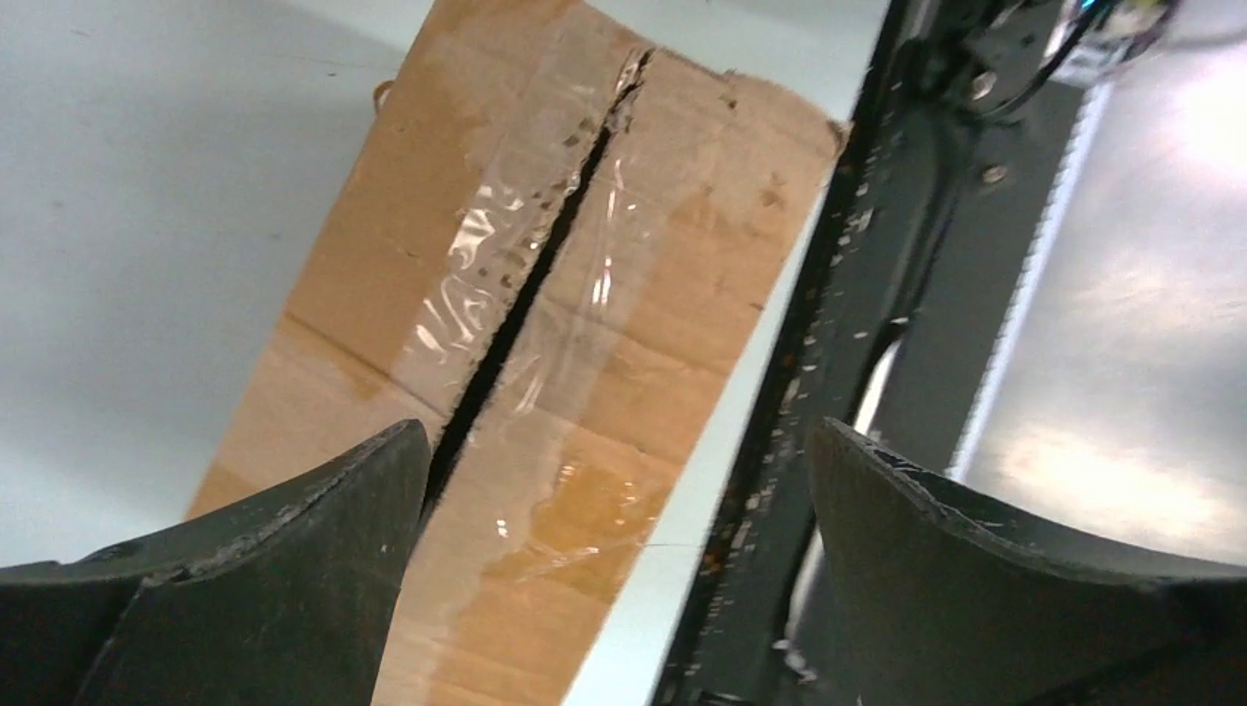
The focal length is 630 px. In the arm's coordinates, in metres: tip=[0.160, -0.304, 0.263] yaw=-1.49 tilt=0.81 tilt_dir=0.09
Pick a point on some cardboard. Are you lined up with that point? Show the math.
Cardboard: pixel (552, 128)
Where the gripper would land if lowered vertically: (621, 401)
Error right in the picture ≈ -0.020 m
Error up in the picture ≈ 0.080 m
Picture right, in the arm's axes = (cos(yaw), sin(yaw)) = (cos(-1.49), sin(-1.49)) = (0.081, -0.997)
Picture up, in the arm's axes = (-sin(yaw), cos(yaw)) = (0.997, 0.081)
Move = error right * picture right + error up * picture up = -0.020 * (0.081, -0.997) + 0.080 * (0.997, 0.081) = (0.078, 0.026) m
New position = tip + move = (0.160, -0.304) + (0.078, 0.026) = (0.238, -0.278) m
Length of the move = sqrt(0.078^2 + 0.026^2) = 0.082 m
Lined up (within 0.02 m)? 0.082 >= 0.02, so no
